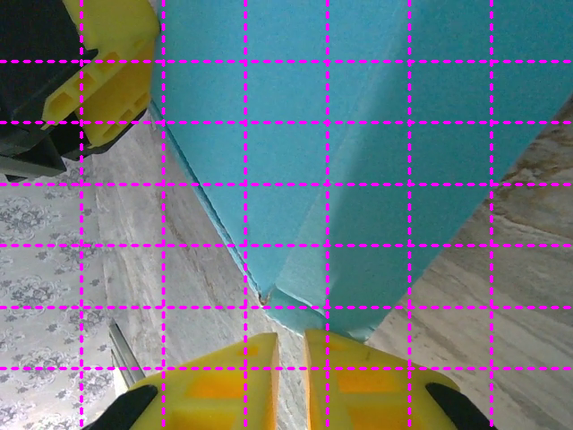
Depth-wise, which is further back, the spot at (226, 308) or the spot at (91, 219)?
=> spot at (91, 219)
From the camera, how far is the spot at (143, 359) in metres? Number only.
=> 0.386
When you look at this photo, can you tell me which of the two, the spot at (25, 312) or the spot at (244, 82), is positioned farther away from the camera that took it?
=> spot at (25, 312)
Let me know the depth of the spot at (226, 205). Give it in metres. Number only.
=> 0.117
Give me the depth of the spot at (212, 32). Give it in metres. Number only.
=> 0.110
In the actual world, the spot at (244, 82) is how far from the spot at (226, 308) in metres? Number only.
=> 0.132
